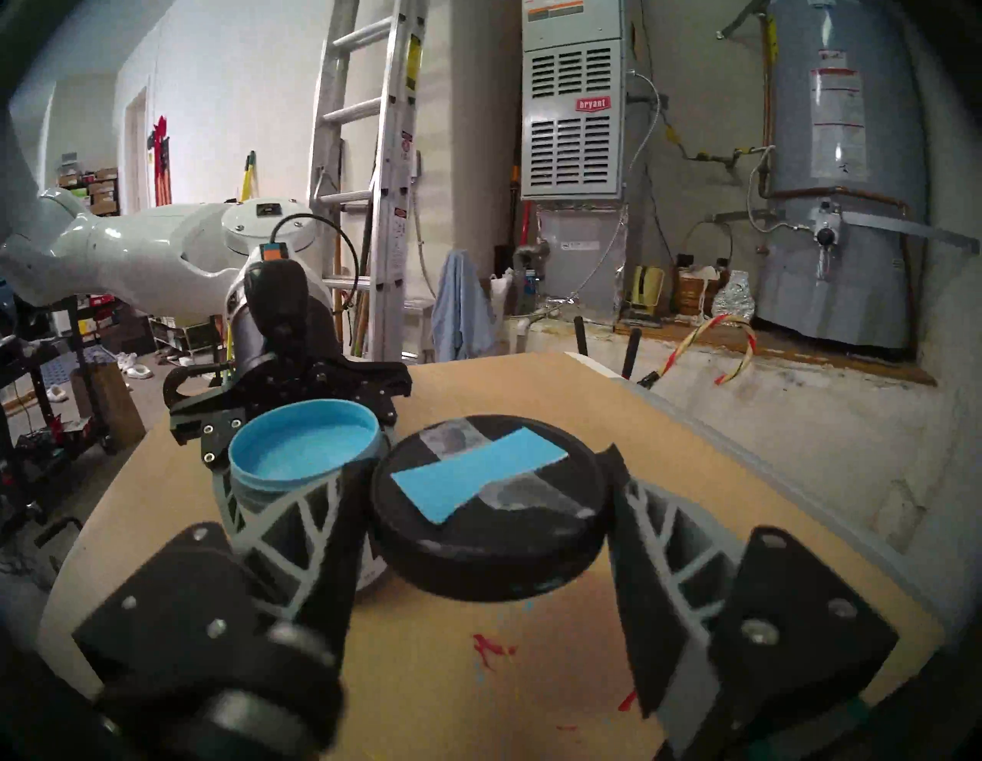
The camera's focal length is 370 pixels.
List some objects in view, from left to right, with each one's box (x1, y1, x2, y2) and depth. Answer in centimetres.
- aluminum ladder: [308, 0, 428, 361]; 116.9 cm
- blue towel: [432, 250, 496, 362]; 124.0 cm

